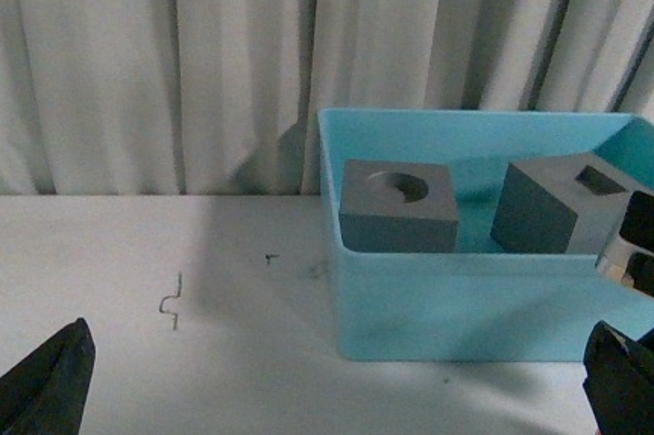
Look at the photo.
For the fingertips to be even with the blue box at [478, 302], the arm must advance 23.5 cm.
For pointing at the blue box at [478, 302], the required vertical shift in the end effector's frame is down.
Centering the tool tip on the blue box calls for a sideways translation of 12.9 cm to the right.
